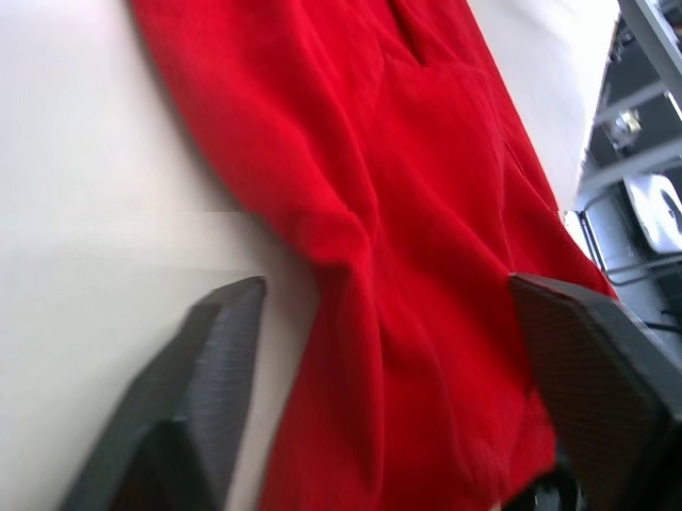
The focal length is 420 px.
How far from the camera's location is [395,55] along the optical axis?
0.168m

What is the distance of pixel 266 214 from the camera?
0.104m

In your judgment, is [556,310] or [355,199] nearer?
[556,310]

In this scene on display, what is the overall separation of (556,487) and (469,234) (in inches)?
2.82

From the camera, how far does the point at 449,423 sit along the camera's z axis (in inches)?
3.84

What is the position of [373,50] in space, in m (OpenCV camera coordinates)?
(0.012, -0.075, 0.154)

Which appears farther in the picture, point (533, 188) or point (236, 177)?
point (533, 188)

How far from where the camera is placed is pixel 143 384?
6.2 centimetres

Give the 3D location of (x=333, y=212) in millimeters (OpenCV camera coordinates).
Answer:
(-2, -10, 101)

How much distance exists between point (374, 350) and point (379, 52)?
0.118 metres

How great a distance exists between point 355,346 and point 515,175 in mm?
113

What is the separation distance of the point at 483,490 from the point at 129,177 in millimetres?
113

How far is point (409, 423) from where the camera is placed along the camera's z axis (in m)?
0.095

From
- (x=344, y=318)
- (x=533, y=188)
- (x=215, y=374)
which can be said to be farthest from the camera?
(x=533, y=188)

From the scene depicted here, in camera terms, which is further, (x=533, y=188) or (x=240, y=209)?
(x=533, y=188)

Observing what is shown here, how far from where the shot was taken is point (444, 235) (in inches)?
4.88

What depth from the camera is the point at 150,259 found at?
0.100m

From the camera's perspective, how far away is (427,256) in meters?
0.123

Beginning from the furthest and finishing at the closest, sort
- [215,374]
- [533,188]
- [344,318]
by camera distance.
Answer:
[533,188] → [344,318] → [215,374]

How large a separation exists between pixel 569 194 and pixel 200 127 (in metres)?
0.227

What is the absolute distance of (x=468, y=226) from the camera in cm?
13.8

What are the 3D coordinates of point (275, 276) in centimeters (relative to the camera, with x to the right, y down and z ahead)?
(-1.7, 0.6, 10.8)

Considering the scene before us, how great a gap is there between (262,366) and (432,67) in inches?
5.47
